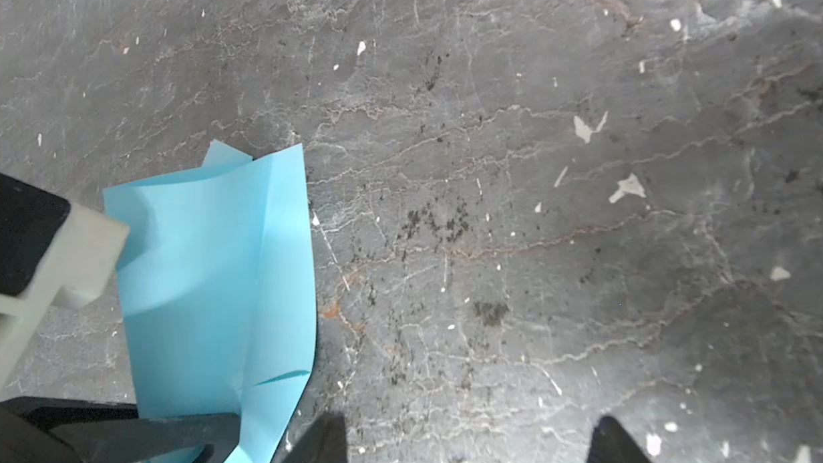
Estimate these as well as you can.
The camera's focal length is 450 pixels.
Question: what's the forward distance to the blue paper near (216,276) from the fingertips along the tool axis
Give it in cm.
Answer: The axial distance from the jaws to the blue paper near (216,276) is 10.8 cm.

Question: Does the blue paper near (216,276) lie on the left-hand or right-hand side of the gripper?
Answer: The blue paper near (216,276) is positioned to the gripper's left.

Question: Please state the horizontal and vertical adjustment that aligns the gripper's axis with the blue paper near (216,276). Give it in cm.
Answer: Aligning the claw with the blue paper near (216,276) in the gripper's own frame takes 11.5 cm left and 4.5 cm down.

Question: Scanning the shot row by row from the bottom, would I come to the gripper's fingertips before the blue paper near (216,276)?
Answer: Yes.

